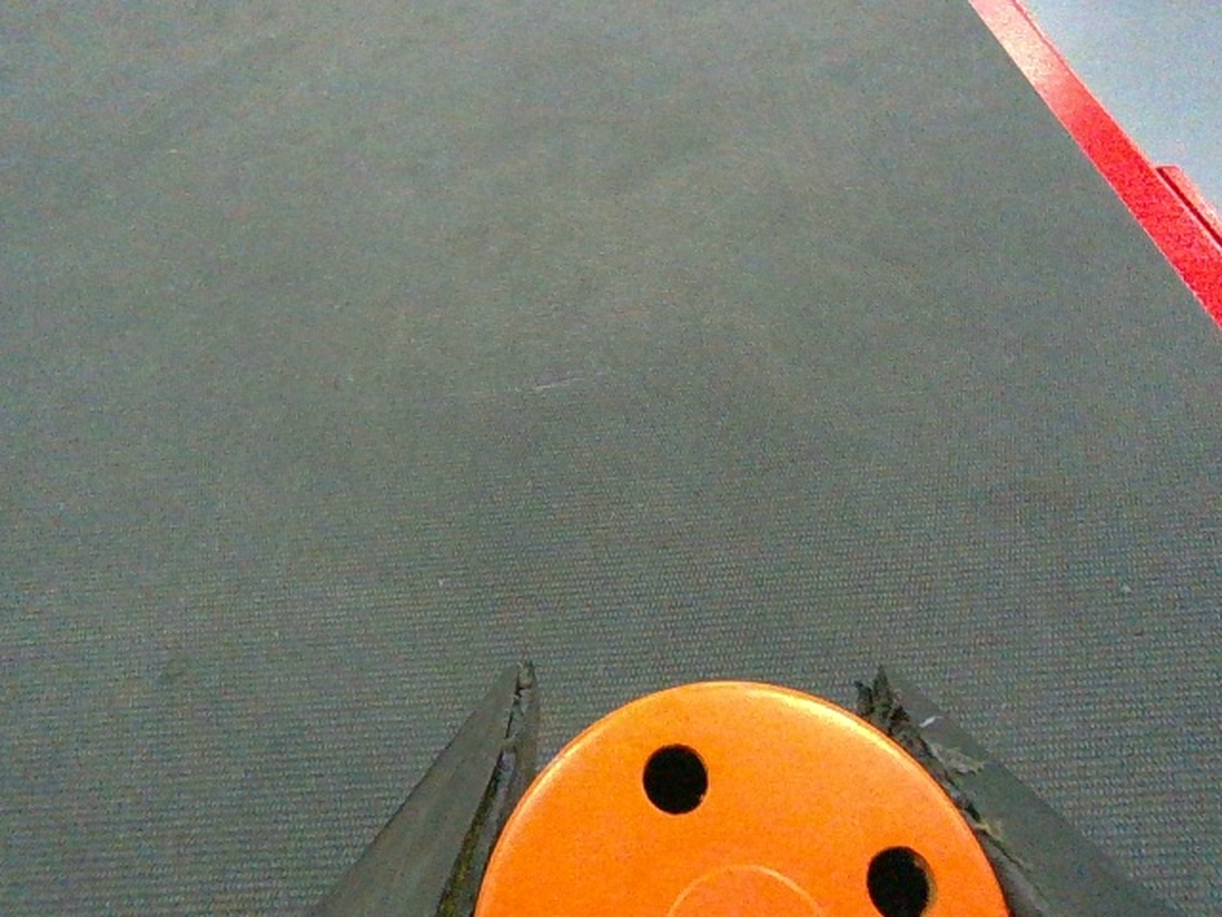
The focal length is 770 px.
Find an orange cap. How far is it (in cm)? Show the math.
Location: (718, 797)
Edge pixels: (522, 799), (948, 799)
Span in pixels = 948 − 522 = 426 px
Real span ≈ 3.9 cm
Depth = focal length × real span ÷ span in pixels = 770 × 3.9 ÷ 426 = 7.0 cm
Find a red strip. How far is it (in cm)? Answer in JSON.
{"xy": [1165, 201], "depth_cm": 34.7}
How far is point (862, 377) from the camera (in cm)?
29.9
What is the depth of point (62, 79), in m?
0.572
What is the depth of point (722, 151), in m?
0.411
